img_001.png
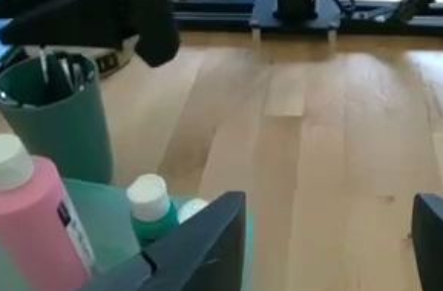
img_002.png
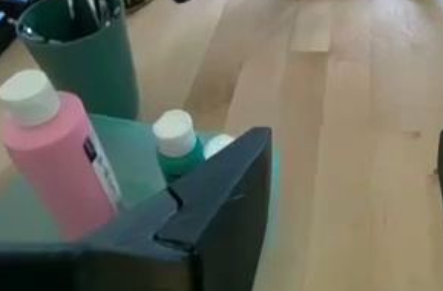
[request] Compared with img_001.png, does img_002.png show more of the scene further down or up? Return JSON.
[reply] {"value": "down"}
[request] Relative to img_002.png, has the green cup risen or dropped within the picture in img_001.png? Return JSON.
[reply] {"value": "dropped"}
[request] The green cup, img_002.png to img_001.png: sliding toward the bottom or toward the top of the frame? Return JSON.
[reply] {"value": "toward the bottom"}
